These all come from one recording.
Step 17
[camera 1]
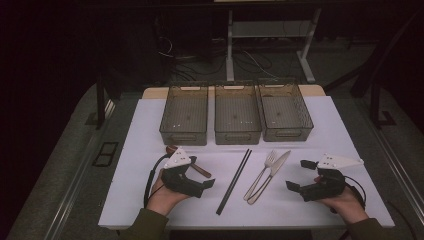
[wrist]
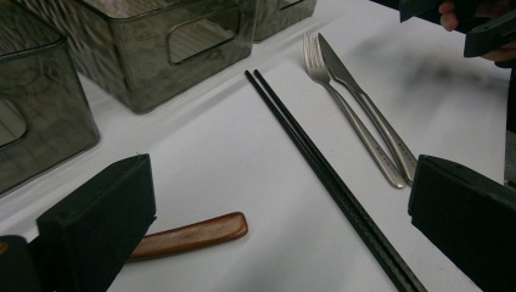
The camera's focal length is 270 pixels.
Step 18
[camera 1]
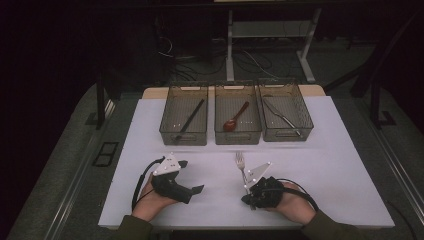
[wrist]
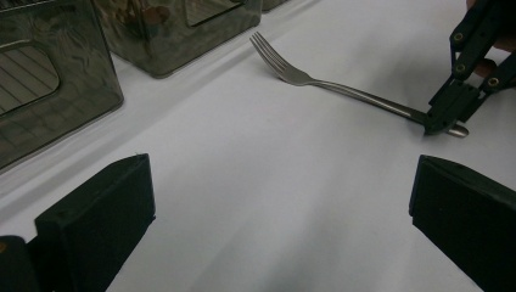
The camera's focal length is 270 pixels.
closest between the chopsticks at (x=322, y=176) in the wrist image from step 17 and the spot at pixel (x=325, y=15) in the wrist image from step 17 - The chopsticks at (x=322, y=176) in the wrist image from step 17.
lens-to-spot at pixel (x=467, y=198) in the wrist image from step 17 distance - 6.7 cm.
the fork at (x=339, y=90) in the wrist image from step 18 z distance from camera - 23.2 cm.
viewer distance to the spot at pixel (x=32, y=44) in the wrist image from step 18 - 13.0 cm.
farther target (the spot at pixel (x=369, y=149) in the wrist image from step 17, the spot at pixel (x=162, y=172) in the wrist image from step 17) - The spot at pixel (x=369, y=149) in the wrist image from step 17.
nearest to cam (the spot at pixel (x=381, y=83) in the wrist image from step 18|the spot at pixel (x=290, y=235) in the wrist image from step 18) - The spot at pixel (x=290, y=235) in the wrist image from step 18.
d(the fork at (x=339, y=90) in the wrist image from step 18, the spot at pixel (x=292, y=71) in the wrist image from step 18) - 4.6 cm.
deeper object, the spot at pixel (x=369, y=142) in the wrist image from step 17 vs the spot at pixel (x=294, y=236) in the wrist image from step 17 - The spot at pixel (x=369, y=142) in the wrist image from step 17.
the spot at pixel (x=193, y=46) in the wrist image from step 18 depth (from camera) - 22.7 cm.
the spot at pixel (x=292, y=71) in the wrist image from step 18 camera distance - 24.2 cm.
